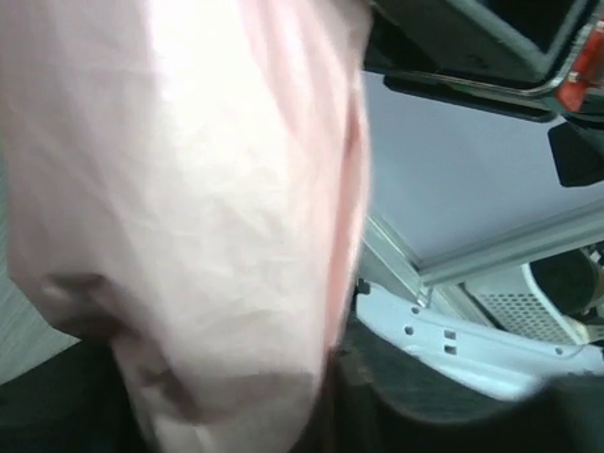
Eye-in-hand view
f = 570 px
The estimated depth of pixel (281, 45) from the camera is 82 mm.
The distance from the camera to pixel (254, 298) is 81 mm.
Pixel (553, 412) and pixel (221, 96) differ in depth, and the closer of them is pixel (553, 412).
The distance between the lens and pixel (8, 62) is 65 mm.
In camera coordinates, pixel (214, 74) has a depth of 71 mm.
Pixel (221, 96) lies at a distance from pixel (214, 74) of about 3 mm.
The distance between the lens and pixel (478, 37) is 100 mm.
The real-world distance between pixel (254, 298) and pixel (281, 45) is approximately 37 mm.
